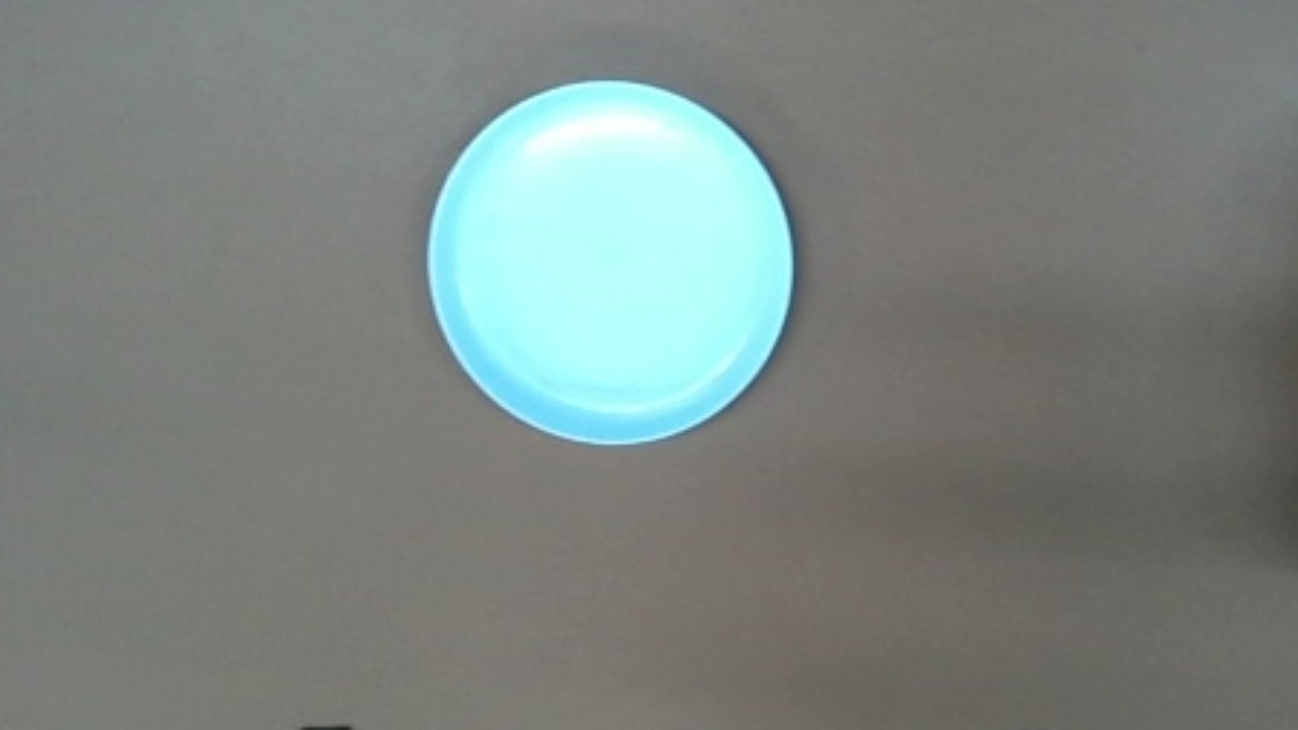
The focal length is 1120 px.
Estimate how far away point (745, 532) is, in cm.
61.7
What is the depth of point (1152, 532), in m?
0.61
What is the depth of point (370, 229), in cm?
58.9
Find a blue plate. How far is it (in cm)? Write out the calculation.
Position in the image: (610, 261)
Edges: (428, 264), (794, 264)
Size in the image = 794 - 428 = 366 px
Actual size ≈ 18.9 cm
Depth = focal length · actual size / size in the image = 1120 · 18.9 / 366 = 57.8 cm
